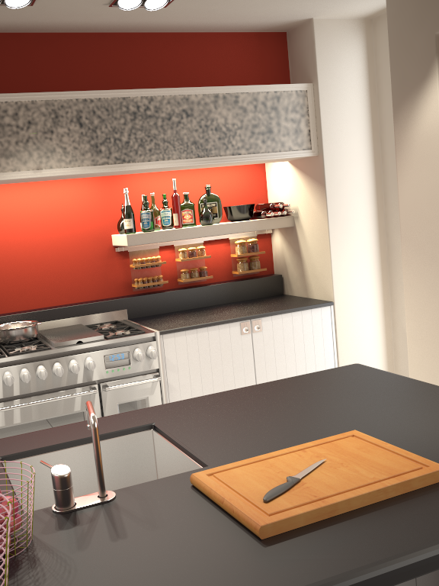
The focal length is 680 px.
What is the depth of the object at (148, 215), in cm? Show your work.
Edges: (145, 195), (147, 232)
Real size ≈ 26.7 cm
Apparent size = √((147 - 145)² + (232 - 195)²) = 37 px
Depth = focal length · real size / apparent size = 680 · 26.7 / 37 = 490.7 cm
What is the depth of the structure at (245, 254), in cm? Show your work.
Edges: (247, 232), (247, 275)
Real size ≈ 34.6 cm
Apparent size = 275 - 232 = 43 px
Depth = focal length · real size / apparent size = 680 · 34.6 / 43 = 547.2 cm
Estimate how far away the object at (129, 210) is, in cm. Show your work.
Edges: (127, 188), (130, 233)
Real size ≈ 32.8 cm
Apparent size = √((130 - 127)² + (233 - 188)²) = 45 px
Depth = focal length · real size / apparent size = 680 · 32.8 / 45 = 495.6 cm
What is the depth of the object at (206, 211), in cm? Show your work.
Edges: (205, 195), (205, 225)
Real size ≈ 22.4 cm
Apparent size = 225 - 195 = 30 px
Depth = focal length · real size / apparent size = 680 · 22.4 / 30 = 507.7 cm
